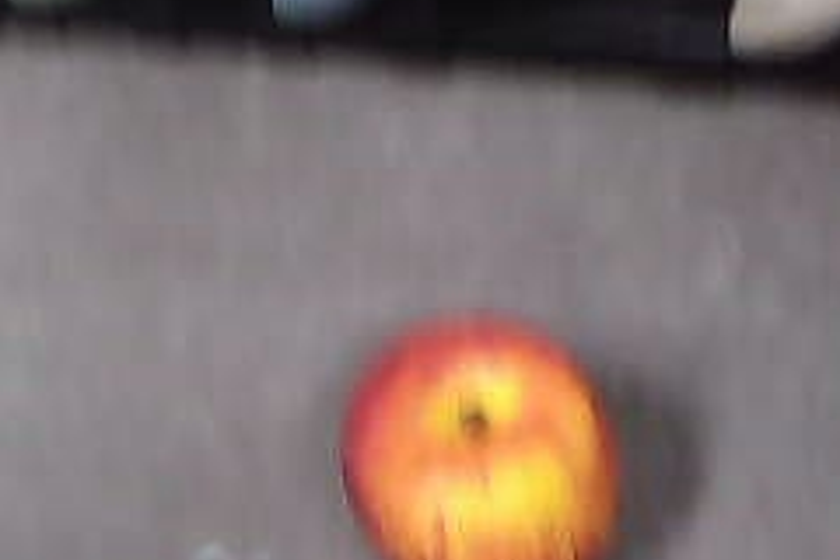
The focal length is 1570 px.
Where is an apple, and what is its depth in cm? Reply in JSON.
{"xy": [481, 456], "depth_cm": 38.4}
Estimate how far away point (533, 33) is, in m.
0.534
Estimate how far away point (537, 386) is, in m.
0.391
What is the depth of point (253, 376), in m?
0.502
